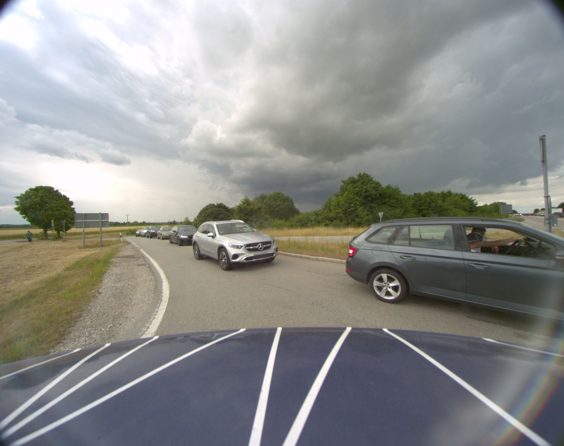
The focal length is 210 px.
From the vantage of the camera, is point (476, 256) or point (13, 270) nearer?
point (476, 256)

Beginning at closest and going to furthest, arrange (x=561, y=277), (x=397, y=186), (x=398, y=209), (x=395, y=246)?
1. (x=561, y=277)
2. (x=395, y=246)
3. (x=398, y=209)
4. (x=397, y=186)

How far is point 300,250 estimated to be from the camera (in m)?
9.38

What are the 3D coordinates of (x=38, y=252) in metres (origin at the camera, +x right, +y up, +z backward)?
(-18.75, -2.26, -15.62)

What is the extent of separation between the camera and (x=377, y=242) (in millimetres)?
3874

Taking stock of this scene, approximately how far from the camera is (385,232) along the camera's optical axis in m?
3.79

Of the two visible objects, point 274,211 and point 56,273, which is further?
point 274,211

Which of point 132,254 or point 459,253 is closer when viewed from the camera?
point 459,253

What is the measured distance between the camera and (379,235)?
12.6ft

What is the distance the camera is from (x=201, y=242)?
8.03 meters

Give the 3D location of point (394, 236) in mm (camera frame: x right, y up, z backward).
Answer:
(1965, -232, -3602)

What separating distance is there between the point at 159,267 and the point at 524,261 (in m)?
10.2

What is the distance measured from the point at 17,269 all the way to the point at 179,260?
23.3 feet

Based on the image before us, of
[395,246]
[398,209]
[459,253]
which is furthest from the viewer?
[398,209]

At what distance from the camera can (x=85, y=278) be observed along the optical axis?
268 inches

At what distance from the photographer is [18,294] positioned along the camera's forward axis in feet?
17.7

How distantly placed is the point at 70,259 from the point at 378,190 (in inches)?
1475

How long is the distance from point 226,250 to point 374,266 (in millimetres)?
4185

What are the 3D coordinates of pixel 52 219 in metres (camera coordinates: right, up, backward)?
(-35.17, 0.46, -31.07)

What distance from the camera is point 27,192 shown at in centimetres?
2994

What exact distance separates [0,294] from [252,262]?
6845 mm

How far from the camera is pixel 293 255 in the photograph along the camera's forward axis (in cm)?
856

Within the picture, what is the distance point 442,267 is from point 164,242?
21.0 meters
